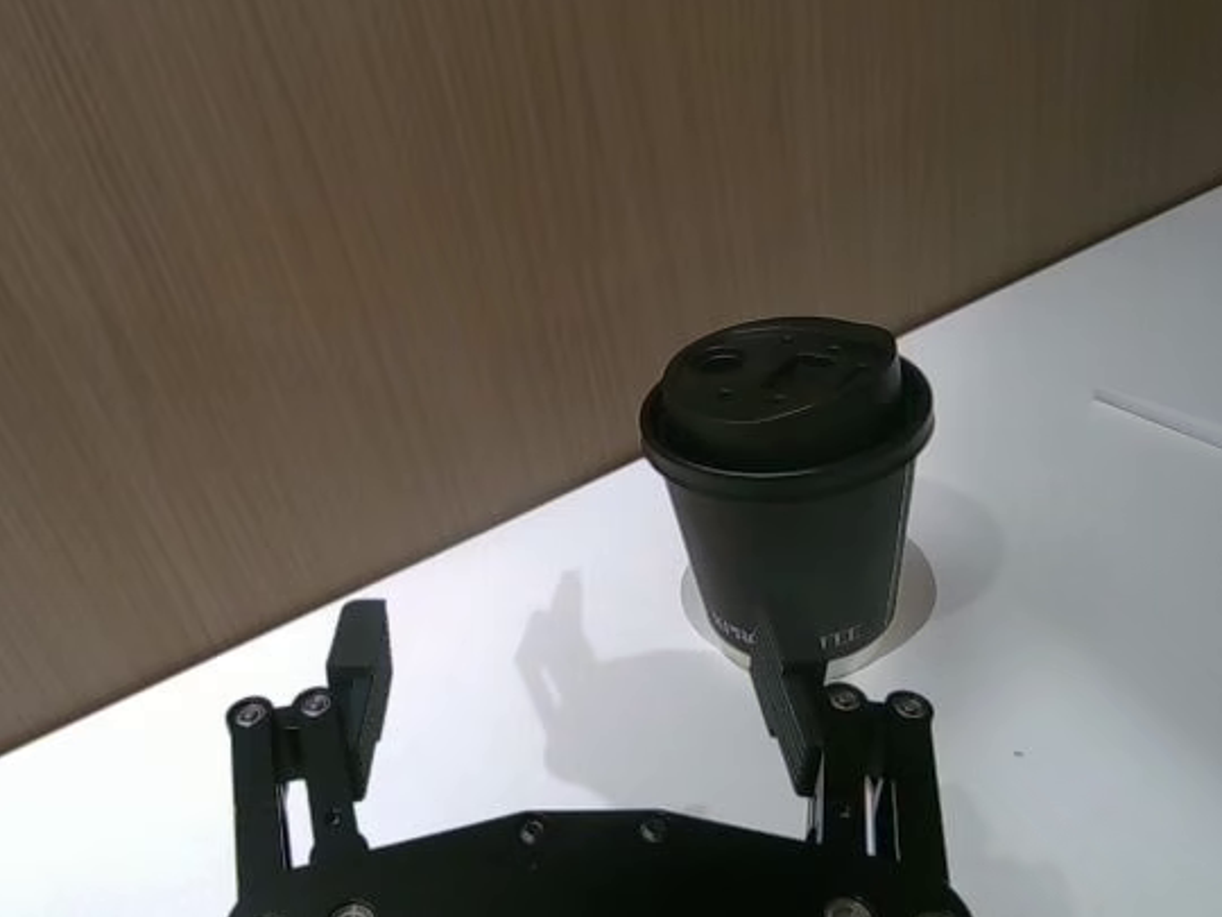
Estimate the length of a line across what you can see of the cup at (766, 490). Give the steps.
Physical size ≈ 7.2 cm
Edges: (668, 490), (910, 490)
Size in the image = 910 - 668 = 242 px
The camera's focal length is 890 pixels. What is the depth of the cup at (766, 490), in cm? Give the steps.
Depth = focal length × physical size / size in the image = 890 × 7.2 / 242 = 26.5 cm
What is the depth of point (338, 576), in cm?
40.0
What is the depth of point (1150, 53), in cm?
50.6
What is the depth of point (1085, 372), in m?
0.43
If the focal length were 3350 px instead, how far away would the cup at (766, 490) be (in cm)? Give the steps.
Depth = focal length × physical size / size in the image = 3350 × 7.2 / 242 = 99.7 cm
